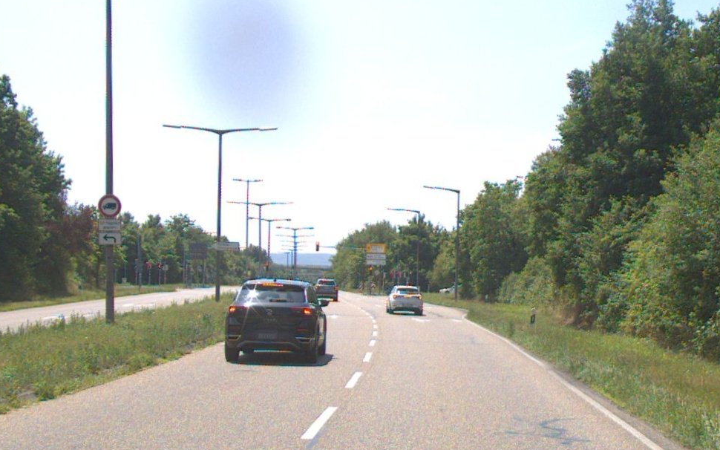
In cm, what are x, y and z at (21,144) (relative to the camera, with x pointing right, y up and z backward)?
(-1969, 444, -7264)

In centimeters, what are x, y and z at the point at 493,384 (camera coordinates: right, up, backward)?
(220, -249, -1951)

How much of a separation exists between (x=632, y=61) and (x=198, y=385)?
1385 inches

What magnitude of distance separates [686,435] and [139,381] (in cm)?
959

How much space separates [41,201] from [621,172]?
39.8m

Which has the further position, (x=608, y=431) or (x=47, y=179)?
(x=47, y=179)

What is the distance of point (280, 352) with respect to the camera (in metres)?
22.3

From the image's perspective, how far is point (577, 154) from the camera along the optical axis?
5306 centimetres

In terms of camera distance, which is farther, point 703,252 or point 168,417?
point 703,252

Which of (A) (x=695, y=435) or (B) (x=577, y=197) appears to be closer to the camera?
(A) (x=695, y=435)

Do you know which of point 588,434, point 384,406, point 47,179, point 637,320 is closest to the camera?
point 588,434

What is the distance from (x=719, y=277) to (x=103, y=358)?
1526 cm

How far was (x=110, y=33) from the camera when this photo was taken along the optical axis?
108 feet

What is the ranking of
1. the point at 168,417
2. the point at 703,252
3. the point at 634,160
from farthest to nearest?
1. the point at 634,160
2. the point at 703,252
3. the point at 168,417

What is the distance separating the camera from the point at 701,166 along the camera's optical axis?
2928cm

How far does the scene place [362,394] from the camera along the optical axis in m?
17.2

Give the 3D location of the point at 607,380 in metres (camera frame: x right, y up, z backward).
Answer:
(3.94, -2.36, -18.76)

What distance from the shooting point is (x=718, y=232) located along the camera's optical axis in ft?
92.7

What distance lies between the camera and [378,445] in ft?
38.6

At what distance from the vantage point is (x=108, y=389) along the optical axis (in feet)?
56.5

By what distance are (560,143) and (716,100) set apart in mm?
11779

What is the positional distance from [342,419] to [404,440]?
196cm

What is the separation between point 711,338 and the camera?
27892mm
